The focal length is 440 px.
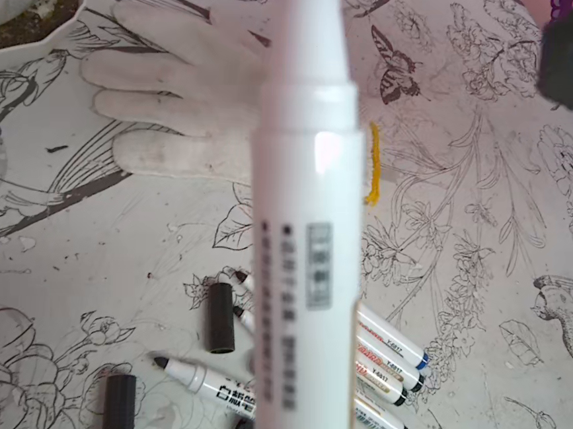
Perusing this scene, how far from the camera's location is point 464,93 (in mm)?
469

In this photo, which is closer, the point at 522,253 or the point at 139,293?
the point at 139,293

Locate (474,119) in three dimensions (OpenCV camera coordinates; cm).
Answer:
(19.7, -9.4, 45.9)

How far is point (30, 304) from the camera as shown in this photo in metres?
0.21

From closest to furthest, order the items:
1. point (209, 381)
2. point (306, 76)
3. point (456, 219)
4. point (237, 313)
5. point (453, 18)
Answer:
point (306, 76) < point (209, 381) < point (237, 313) < point (456, 219) < point (453, 18)

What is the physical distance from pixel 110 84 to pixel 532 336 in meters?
0.37

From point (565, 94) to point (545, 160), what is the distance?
46.2cm

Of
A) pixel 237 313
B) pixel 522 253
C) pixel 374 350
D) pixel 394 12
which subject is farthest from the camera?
pixel 394 12

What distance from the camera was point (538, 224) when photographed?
437 millimetres

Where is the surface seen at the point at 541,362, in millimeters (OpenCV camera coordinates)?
(212, 115, 358)

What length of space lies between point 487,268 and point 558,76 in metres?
0.31

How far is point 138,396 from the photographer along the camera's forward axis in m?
0.22

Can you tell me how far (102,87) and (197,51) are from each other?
0.07 metres

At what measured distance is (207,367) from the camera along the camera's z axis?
23.7cm

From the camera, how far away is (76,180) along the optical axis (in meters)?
0.24

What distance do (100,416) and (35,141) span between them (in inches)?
5.40

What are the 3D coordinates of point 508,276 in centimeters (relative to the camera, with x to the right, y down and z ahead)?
(19.5, 5.1, 38.2)

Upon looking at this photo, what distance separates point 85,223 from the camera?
238mm

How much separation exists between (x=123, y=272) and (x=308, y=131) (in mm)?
211

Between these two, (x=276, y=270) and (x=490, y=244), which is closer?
(x=276, y=270)

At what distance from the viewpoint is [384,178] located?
1.177 feet

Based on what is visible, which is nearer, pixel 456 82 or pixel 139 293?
pixel 139 293

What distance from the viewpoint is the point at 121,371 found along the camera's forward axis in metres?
0.22
